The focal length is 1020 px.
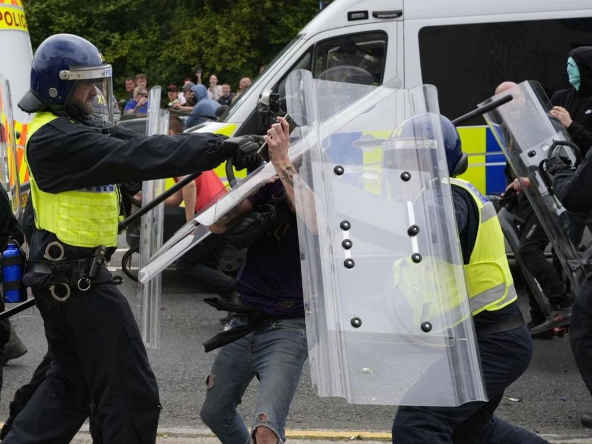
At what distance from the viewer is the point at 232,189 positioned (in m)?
3.79

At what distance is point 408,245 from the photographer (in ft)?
11.0

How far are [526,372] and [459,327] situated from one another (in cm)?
337

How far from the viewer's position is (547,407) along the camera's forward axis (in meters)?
5.83

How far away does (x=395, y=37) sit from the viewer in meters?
8.29

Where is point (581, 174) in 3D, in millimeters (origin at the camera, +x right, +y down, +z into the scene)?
(1462, -243, 5207)

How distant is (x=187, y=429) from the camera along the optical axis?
5.40 metres

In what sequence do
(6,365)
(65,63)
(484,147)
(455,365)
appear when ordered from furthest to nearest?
(484,147), (6,365), (65,63), (455,365)

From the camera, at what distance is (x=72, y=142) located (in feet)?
12.4

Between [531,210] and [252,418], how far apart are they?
2757mm

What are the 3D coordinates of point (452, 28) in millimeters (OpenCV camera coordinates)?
(1270, -1571, 8265)

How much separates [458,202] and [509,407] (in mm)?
2532

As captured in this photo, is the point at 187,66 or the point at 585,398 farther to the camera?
the point at 187,66

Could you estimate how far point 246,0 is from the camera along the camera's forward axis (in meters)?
25.0

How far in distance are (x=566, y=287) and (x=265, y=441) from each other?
3866mm

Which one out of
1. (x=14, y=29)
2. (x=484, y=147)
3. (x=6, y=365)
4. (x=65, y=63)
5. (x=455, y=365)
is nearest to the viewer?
(x=455, y=365)

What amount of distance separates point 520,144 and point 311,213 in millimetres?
2452

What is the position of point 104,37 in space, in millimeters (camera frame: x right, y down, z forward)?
(-5117, -4925, 27159)

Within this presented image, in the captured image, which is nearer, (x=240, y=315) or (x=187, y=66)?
(x=240, y=315)

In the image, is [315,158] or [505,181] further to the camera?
[505,181]

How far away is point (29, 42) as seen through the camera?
37.6 feet

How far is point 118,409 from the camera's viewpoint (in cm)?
392

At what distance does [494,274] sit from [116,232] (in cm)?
153
